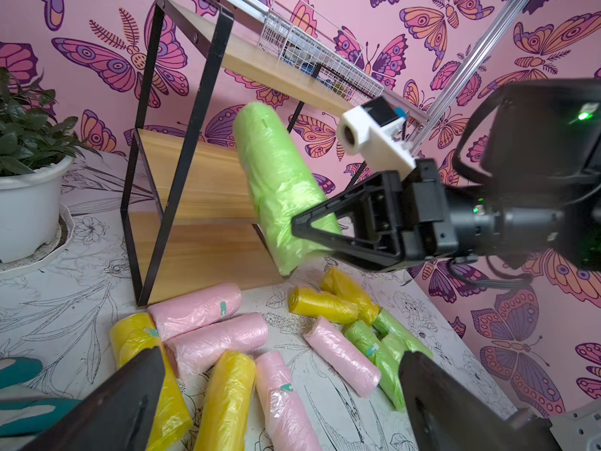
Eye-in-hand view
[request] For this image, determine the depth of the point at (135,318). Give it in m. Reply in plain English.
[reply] The camera is separated from the point at (135,318) by 0.306 m.
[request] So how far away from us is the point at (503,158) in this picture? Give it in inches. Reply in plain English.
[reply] Relative to the camera, the point at (503,158) sits at a depth of 7.6 in.
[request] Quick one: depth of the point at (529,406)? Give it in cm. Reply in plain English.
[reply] Measured from the camera, the point at (529,406) is 68.8 cm away.
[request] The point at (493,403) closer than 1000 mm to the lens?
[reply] yes
